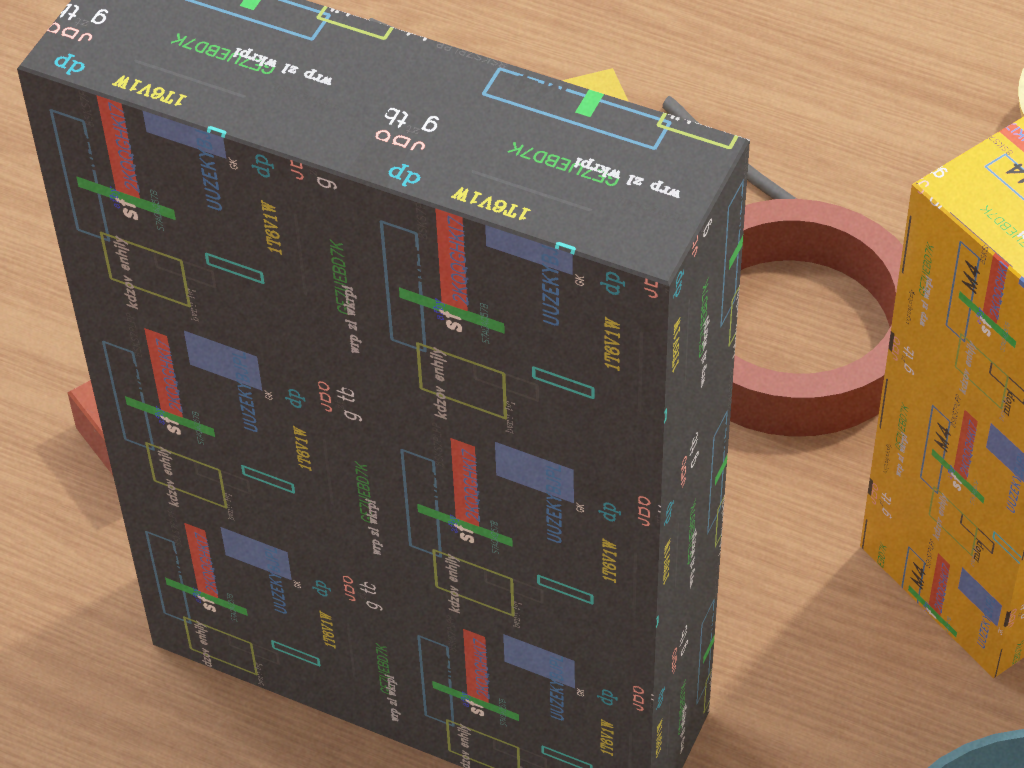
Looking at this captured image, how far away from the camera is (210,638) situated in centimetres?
93.3

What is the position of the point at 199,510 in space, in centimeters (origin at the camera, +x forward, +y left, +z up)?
(86.7, 10.1, -4.1)

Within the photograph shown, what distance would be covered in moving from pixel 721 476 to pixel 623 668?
0.067 metres

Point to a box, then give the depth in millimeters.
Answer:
[403, 369], 754 millimeters

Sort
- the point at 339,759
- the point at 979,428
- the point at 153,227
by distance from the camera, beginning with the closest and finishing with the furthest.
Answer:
the point at 153,227, the point at 979,428, the point at 339,759

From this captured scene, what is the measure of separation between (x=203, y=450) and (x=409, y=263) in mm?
150

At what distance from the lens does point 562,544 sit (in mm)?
787

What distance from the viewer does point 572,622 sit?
818 mm

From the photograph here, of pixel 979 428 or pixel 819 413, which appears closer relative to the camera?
pixel 979 428

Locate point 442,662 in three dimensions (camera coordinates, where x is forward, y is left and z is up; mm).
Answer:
(873, 23, -91)

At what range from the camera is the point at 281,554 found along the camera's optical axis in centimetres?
86.5

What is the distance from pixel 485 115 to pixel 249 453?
165mm

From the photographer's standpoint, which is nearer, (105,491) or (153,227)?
(153,227)

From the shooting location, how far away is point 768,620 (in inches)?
37.71

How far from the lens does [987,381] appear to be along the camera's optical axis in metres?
0.842

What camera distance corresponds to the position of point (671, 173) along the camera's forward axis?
0.697 meters

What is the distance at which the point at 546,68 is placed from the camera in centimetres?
113.0

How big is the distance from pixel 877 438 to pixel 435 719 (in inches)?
7.08
